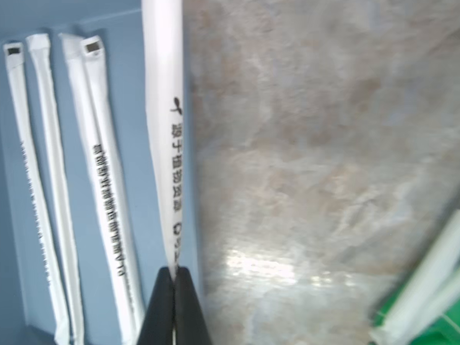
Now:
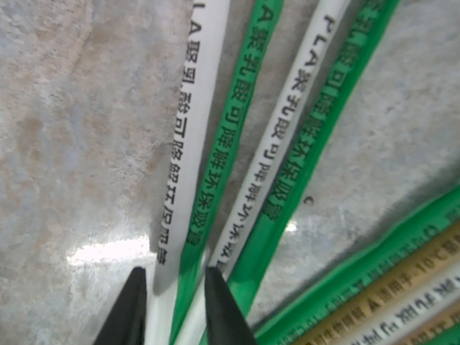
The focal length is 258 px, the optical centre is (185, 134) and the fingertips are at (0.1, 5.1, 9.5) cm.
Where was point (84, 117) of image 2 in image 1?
[421, 90]
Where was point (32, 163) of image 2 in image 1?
[356, 113]
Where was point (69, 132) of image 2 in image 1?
[402, 98]
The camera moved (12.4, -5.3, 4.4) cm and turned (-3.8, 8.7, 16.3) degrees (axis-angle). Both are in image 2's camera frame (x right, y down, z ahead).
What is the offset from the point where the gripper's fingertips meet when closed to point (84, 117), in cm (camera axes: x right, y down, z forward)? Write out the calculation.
In image 1: (421, 90)
Lens distortion: small
Without the rotation = (421, 90) rotated by (3.8, -8.7, -16.3) degrees = (340, 24)
Parallax in x = 340 - 84 = 256 px
Pixels from centre = 340 - 185 = 155 px
Depth = (focal length · move right - pixels from centre · move ahead) / parallax = (258 · 12.4 - 155 · 4.4) / 256 = (3199.2 - 682) / 256 = 2517.2 / 256 = 9.8 cm
Right of the camera = (x - centre x) · depth / focal length = (84 - 185) · 9.8 / 258 = -3.8 cm
Down from the camera = (y - centre y) · depth / focal length = (117 - 134) · 9.8 / 258 = -0.6 cm
From the fingertips = (right, down, depth) - fingertips = (-3.8, -0.6, 9.8) - (0.1, 5.1, 9.5) = (-3.9, -5.7, 0.3) cm
Is that point where the fingertips would close? no
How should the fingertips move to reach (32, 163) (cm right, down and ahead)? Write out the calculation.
In image 1: (356, 113)
Lens distortion: small
Without the rotation = (356, 113) rotated by (3.8, -8.7, -16.3) degrees = (293, 59)
Parallax in x = 293 - 32 = 261 px
Pixels from centre = 293 - 185 = 108 px
Depth = (focal length · move right - pixels from centre · move ahead) / parallax = (258 · 12.4 - 108 · 4.4) / 261 = (3199.2 - 475.2) / 261 = 2724 / 261 = 10.4 cm
Right of the camera = (x - centre x) · depth / focal length = (32 - 185) · 10.4 / 258 = -6.2 cm
Down from the camera = (y - centre y) · depth / focal length = (163 - 134) · 10.4 / 258 = 1.2 cm
From the fingertips = (right, down, depth) - fingertips = (-6.2, 1.2, 10.4) - (0.1, 5.1, 9.5) = (-6.3, -3.9, 0.9) cm
Is that point where the fingertips would close? no
